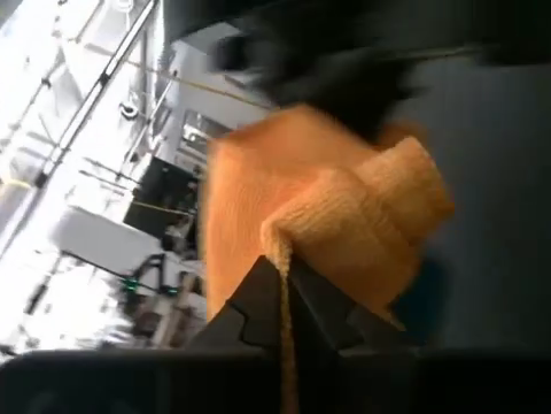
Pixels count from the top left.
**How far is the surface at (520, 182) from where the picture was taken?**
Looks like 31.0 cm.

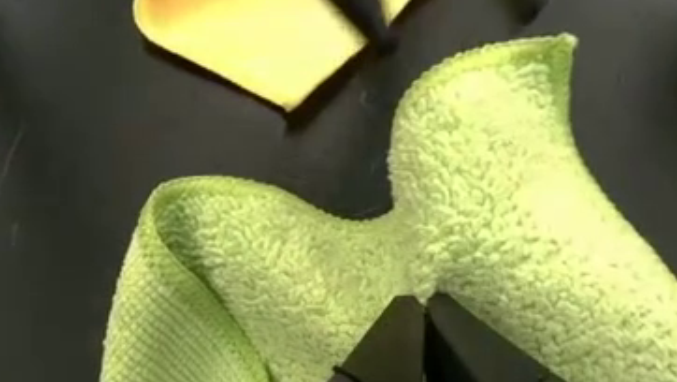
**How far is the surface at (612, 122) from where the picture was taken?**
Looks like 27.7 cm.

